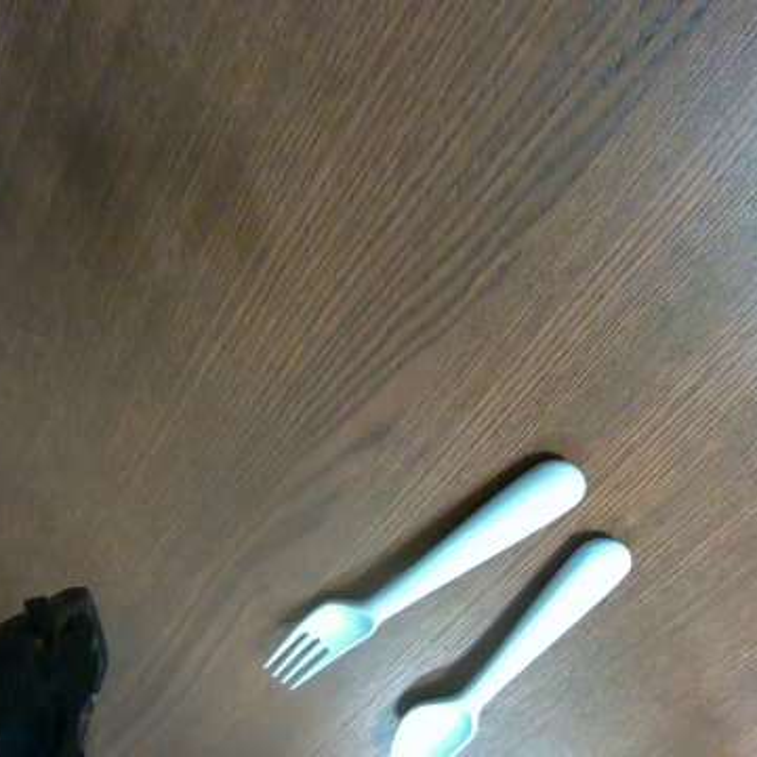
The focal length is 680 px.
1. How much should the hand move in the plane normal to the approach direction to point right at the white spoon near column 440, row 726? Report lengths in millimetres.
Right: 3 mm; down: 201 mm.
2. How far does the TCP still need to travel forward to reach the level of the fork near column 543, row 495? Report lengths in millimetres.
135 mm.
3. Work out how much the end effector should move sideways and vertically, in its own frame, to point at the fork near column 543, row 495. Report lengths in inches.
Right: 1.6 in; down: 2.8 in.
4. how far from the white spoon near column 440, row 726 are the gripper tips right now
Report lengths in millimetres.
246 mm.
